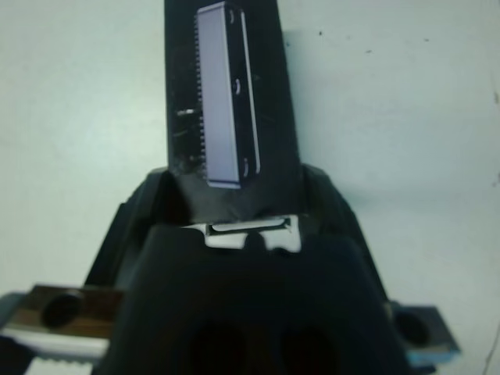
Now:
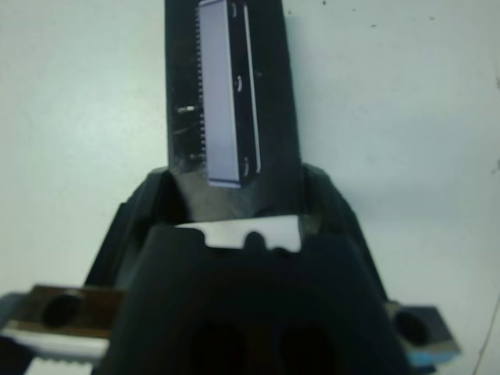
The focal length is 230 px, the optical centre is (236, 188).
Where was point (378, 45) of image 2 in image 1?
[372, 73]
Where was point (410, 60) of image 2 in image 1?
[405, 84]
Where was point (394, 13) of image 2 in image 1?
[387, 41]
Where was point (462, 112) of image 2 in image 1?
[461, 131]
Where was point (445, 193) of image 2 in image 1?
[447, 209]
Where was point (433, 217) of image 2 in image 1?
[436, 233]
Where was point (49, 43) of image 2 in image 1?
[71, 88]
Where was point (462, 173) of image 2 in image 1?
[463, 190]
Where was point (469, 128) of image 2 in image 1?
[469, 145]
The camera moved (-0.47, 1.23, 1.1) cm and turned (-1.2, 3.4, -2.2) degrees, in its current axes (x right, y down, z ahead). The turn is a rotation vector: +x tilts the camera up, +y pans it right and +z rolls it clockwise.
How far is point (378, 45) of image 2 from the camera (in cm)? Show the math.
In image 1: (372, 73)
Lens distortion: small
Corrected for the turn = (372, 73) rotated by (1.2, -3.4, 2.2) degrees = (360, 76)
Parallax in y = 76 − 45 = 31 px
Pixels from centre = 76 − 188 = -112 px
Depth = (focal length × move down − pixels from centre × move ahead) ÷ parallax = (230 × 1.23 − (-112) × 1.1) ÷ 31 = (282.9 − (-123.2)) ÷ 31 = 406.1 ÷ 31 = 13.1 cm
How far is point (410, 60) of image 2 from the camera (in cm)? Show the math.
In image 1: (405, 84)
Lens distortion: small
Corrected for the turn = (405, 84) rotated by (1.2, -3.4, 2.2) degrees = (390, 89)
Parallax in y = 89 − 60 = 29 px
Pixels from centre = 89 − 188 = -99 px
Depth = (focal length × move down − pixels from centre × move ahead) ÷ parallax = (230 × 1.23 − (-99) × 1.1) ÷ 29 = (282.9 − (-108.9)) ÷ 29 = 391.8 ÷ 29 = 13.5 cm
